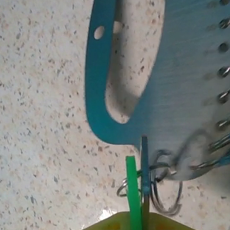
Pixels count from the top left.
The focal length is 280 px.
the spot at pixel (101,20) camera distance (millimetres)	164
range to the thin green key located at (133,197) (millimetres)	71
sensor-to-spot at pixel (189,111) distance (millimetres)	122
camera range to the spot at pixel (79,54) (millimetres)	174
